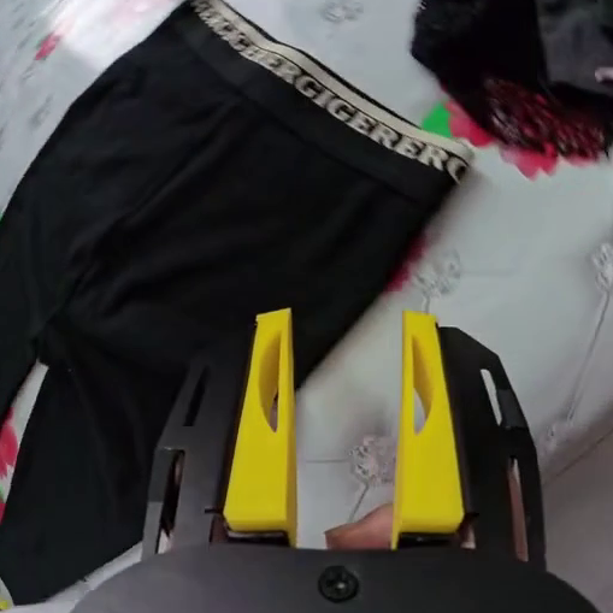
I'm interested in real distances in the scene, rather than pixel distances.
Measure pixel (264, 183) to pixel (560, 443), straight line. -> 25.1 cm
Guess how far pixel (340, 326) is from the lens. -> 19.4 cm
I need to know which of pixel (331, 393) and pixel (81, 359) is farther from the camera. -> Pixel (81, 359)
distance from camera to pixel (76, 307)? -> 23.8 cm
